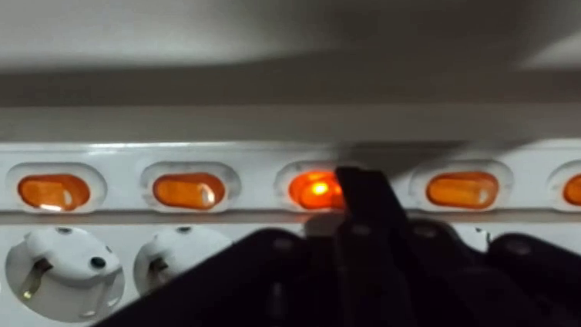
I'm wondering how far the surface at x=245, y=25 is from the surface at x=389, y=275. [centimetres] Somewhere around 10.9 centimetres.
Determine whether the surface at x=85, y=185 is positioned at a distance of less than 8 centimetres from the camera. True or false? False
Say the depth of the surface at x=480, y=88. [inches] Roughly 7.8 inches from the viewpoint.
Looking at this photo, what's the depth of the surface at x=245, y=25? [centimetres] 18.5 centimetres.
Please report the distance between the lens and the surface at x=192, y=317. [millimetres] That's 96 millimetres.
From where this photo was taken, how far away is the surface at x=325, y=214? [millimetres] Roughly 176 millimetres.
